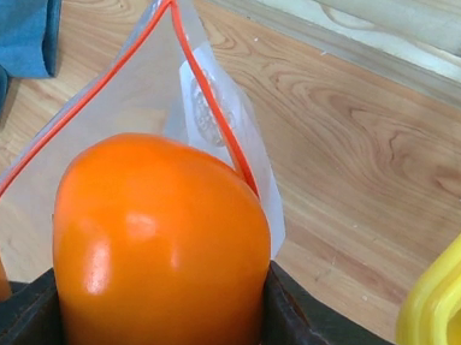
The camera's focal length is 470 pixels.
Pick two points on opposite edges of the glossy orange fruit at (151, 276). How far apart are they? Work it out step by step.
Actual size ≈ 5.3 cm
Edges: (55, 276), (265, 276)
Size in pixels = 265 - 55 = 210 px
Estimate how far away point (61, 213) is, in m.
0.113
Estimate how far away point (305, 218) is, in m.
0.391
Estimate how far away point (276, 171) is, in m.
0.405
